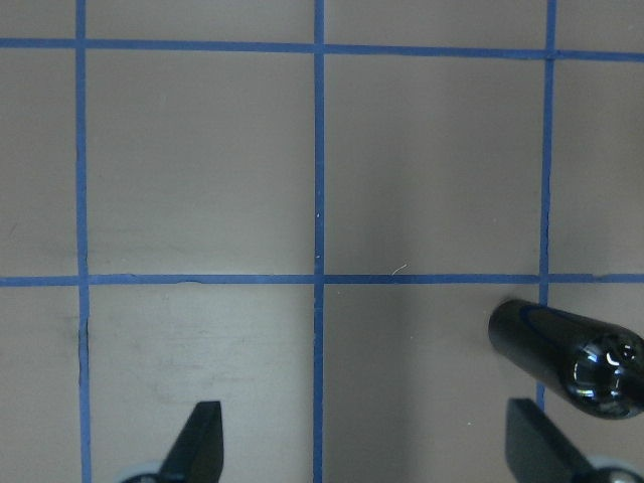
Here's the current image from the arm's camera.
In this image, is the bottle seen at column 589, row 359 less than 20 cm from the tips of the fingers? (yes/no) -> no
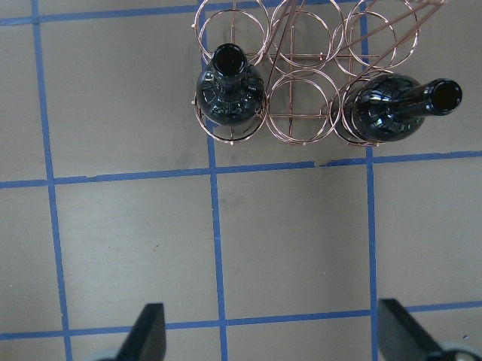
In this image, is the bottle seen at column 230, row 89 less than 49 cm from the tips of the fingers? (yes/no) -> yes
